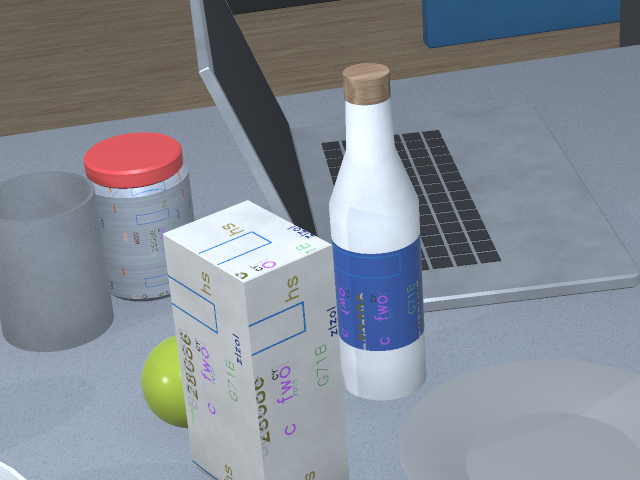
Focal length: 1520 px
Prompt: Determine whether the mug near 52,263 or the spot at pixel 153,2 is closer to the camera. Reply in plain English.
Response: When the mug near 52,263 and the spot at pixel 153,2 are compared by distance to the camera, the closer is the mug near 52,263.

Prompt: Which one is farther, camera-wise: the laptop near 459,170 or the bottle near 376,248? Reply in plain English.
Response: Given the laptop near 459,170 and the bottle near 376,248, the farther one from the lens is the laptop.

Prompt: I'm trying to tell which is farther from the camera, the spot at pixel 527,374 or the spot at pixel 436,255. Reply in plain English.
Response: Between the spot at pixel 527,374 and the spot at pixel 436,255, the more distant from the lens is the spot at pixel 436,255.

Prompt: Give me the range from the camera to the spot at pixel 403,217. Use centimeters. Reply in plain English.
Response: Seen from the camera, the spot at pixel 403,217 lies at a depth of 99.4 centimetres.

Prompt: For the jar near 139,208 and the spot at pixel 104,21, whose distance to the camera is larger? Reply in plain English.
Response: Between the spot at pixel 104,21 and the jar near 139,208, the one that lies farther from the camera is the spot at pixel 104,21.

